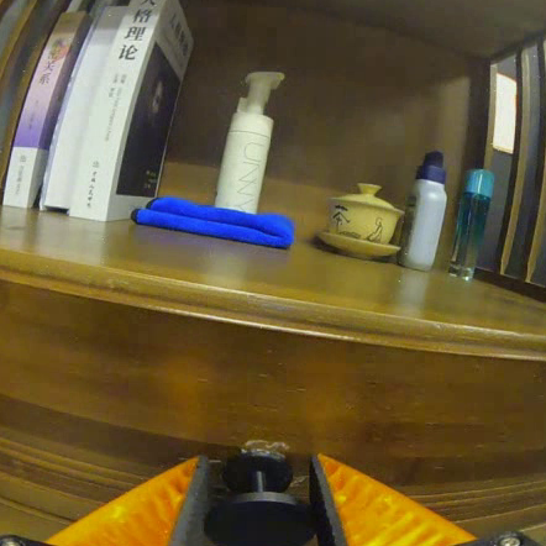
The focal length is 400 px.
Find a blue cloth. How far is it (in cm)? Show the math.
Pixel: (266, 229)
Edges: (142, 208), (293, 233)
Size in the image = sqrt((293 - 142)^2 + (233 - 208)^2) = 153 px
Actual size ≈ 13.2 cm
Distance from the camera = focal length * actual size / size in the image = 400 * 13.2 / 153 = 34.5 cm
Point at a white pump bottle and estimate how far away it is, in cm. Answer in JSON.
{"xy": [243, 161], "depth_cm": 36.5}
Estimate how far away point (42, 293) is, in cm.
13.8
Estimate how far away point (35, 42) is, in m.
0.267
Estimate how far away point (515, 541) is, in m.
0.059
